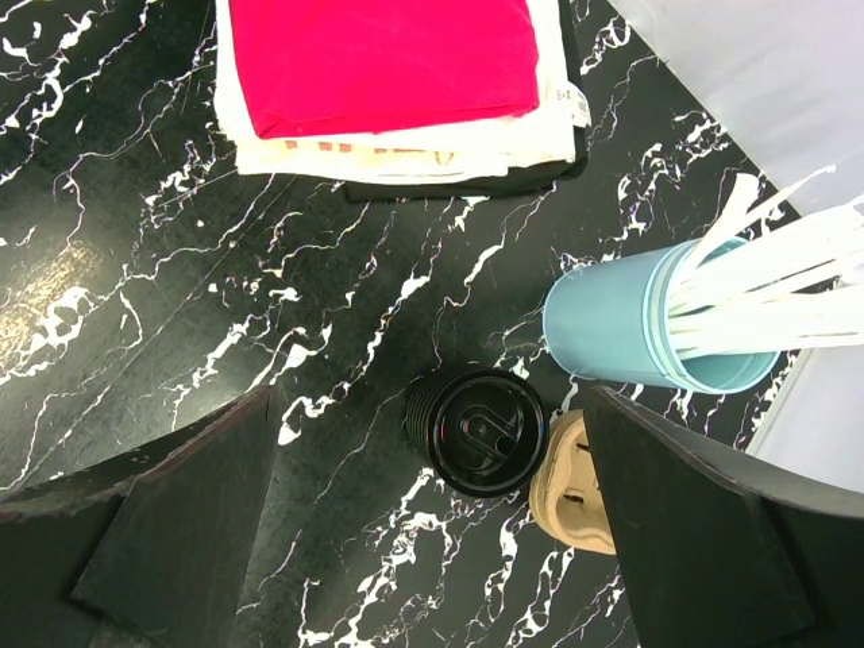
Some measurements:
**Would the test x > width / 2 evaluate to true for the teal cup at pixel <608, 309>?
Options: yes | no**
yes

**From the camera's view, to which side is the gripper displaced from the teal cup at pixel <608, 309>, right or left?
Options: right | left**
left

